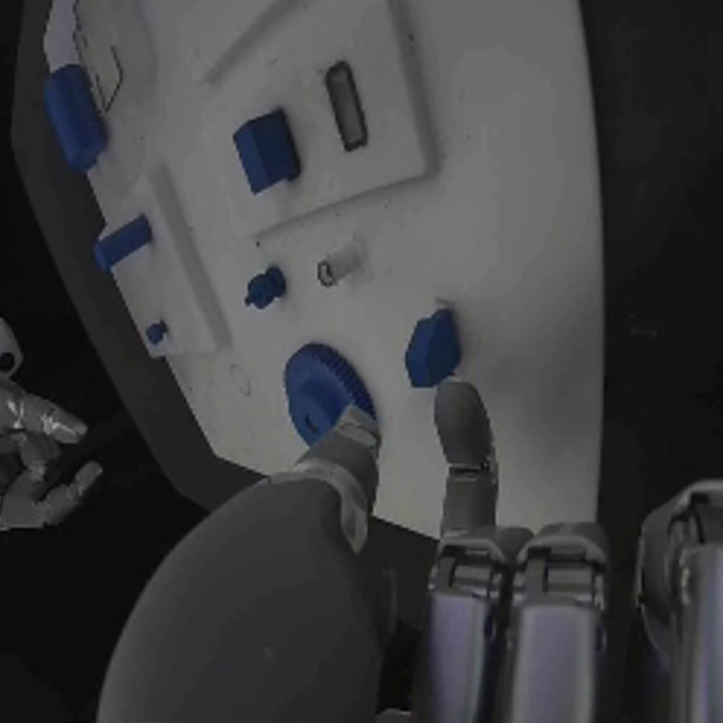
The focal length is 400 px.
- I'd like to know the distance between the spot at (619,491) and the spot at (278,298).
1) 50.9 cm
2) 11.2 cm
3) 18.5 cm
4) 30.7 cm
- 3
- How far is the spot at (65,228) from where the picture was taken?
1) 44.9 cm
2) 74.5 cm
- 1
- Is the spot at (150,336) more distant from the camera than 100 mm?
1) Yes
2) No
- 1
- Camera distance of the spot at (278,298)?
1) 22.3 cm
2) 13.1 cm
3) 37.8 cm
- 1
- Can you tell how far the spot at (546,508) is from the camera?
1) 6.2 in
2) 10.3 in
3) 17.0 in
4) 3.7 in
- 1
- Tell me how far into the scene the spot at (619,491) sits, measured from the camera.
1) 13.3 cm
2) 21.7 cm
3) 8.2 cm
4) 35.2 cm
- 1
